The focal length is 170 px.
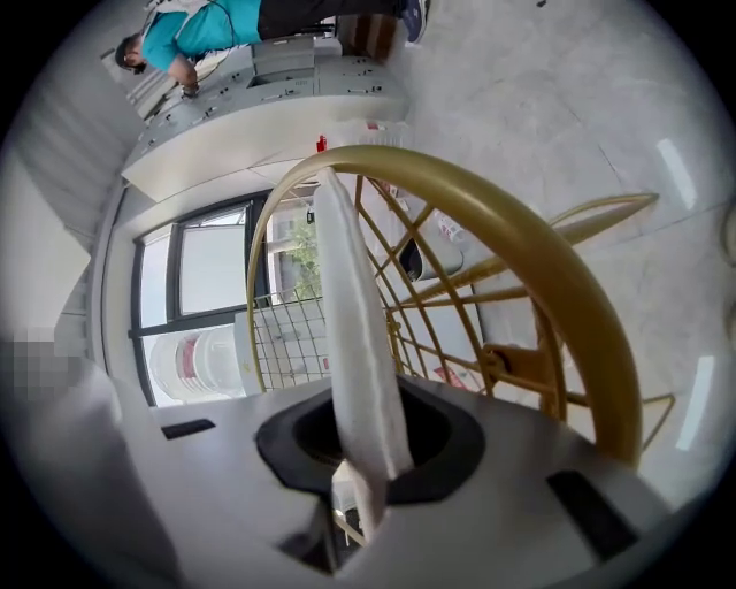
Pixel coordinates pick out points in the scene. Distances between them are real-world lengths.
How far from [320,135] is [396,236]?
764 mm

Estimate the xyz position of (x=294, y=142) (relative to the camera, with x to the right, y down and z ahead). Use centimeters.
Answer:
(-45.6, -87.0, 77.8)

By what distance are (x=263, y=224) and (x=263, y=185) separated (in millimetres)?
1271

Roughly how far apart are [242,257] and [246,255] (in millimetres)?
186

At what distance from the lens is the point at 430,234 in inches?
26.97

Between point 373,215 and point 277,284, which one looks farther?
point 277,284

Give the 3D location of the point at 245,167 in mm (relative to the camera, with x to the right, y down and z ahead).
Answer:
(-820, -795, 824)

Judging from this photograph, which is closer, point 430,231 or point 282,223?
point 430,231

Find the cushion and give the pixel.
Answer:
(351,323)

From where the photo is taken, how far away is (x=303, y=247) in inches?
50.51

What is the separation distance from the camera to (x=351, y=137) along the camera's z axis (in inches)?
27.92

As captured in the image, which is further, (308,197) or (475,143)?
(308,197)

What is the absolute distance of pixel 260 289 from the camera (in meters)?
1.048

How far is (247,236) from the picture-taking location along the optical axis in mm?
1059

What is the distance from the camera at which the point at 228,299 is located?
1.054 m

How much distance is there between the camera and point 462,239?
0.595 meters

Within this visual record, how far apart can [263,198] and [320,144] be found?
0.681 meters

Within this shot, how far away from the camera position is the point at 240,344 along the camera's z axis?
42.8 centimetres
